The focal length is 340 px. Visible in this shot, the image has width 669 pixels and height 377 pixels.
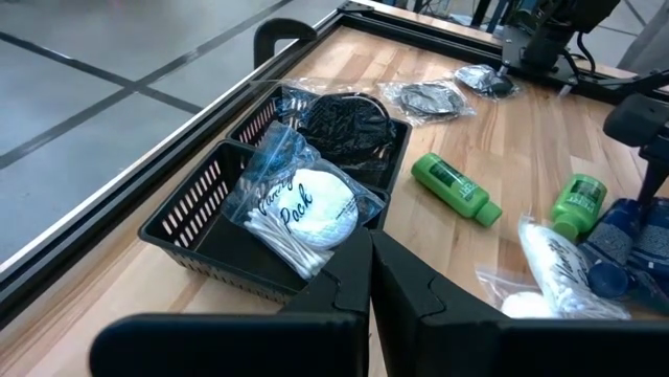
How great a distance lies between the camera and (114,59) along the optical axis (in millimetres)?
2277

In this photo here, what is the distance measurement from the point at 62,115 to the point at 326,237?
217.3cm

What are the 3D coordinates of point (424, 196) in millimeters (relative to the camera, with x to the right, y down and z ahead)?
(97, 6, 371)

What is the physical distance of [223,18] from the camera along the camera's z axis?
295.4cm

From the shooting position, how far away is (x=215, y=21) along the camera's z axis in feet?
9.524

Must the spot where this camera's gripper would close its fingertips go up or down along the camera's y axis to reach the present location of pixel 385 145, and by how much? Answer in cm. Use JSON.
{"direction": "up", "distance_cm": 6.9}

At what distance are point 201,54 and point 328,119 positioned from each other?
250.9 cm

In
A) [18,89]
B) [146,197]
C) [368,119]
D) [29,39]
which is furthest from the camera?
[29,39]

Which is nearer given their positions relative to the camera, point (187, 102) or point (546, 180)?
point (546, 180)

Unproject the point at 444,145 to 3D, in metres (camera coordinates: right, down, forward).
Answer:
(0.141, -0.060, 0.441)

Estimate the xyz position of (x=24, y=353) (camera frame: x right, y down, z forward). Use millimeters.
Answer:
(-203, 106, 218)

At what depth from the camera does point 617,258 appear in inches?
12.68

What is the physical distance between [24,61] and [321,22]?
8.119 feet

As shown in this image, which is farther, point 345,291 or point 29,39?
point 29,39

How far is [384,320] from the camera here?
8.3 cm

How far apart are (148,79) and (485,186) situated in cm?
234.2

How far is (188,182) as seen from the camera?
10.61 inches

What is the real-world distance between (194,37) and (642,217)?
117.46 inches

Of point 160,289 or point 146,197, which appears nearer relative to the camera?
point 160,289

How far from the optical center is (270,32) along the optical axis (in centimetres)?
53.9

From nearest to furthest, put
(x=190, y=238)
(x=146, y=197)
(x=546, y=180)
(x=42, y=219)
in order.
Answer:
(x=190, y=238) < (x=146, y=197) < (x=546, y=180) < (x=42, y=219)

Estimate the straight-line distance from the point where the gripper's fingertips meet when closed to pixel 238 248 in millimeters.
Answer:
209

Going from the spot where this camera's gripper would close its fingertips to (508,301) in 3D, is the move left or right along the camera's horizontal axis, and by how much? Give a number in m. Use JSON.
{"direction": "right", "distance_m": 0.133}

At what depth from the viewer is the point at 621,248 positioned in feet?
1.079

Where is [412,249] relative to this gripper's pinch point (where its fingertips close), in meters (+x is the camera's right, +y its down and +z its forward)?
(0.061, 0.036, 0.209)

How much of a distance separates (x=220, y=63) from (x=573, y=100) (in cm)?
233.4

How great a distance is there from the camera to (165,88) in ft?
6.885
